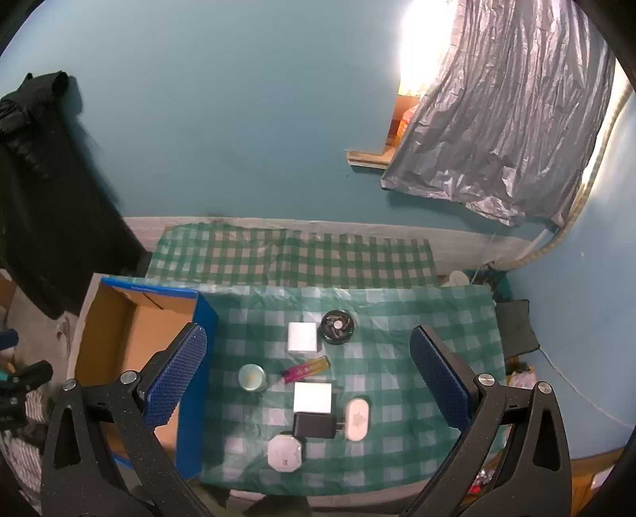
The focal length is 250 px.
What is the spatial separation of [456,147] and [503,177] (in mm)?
191

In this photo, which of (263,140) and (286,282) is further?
(286,282)

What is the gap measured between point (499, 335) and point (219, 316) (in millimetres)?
594

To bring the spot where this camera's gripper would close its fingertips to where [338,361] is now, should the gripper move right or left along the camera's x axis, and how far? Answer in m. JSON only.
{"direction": "right", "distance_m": 0.053}

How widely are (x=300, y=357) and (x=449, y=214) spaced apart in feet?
2.65

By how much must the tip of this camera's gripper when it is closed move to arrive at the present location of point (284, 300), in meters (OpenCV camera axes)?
(-0.044, 0.046, 0.326)

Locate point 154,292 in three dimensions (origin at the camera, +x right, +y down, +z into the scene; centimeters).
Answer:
(-25.8, 6.0, 35.1)

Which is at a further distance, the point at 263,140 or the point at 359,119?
the point at 263,140

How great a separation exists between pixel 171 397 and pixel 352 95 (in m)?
0.66

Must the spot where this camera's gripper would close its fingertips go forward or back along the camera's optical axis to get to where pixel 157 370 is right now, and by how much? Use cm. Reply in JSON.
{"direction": "back", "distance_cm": 5.9}

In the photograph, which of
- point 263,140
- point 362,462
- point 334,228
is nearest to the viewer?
point 362,462

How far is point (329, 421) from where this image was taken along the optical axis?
30.4cm

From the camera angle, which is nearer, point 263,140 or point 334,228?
point 263,140

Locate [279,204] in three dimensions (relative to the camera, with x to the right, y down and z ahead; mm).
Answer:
(-102, -191, 871)

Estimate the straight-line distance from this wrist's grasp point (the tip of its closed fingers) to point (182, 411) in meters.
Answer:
0.27

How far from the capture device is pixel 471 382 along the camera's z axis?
6.5cm

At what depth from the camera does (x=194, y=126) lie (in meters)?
0.59

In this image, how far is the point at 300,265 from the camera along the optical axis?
875mm

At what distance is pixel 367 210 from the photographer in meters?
0.87

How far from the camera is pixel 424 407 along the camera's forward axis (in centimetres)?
34.0

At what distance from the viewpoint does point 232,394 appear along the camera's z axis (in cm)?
35.4

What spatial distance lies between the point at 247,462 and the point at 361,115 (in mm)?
798

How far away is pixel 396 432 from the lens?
0.32 meters

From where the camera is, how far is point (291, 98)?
0.53 meters

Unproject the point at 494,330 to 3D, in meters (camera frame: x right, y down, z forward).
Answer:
(0.413, 0.163, 0.408)

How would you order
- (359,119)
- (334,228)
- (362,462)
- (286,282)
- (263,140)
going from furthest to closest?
(334,228) > (286,282) > (263,140) > (359,119) > (362,462)

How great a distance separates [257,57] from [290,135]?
0.814ft
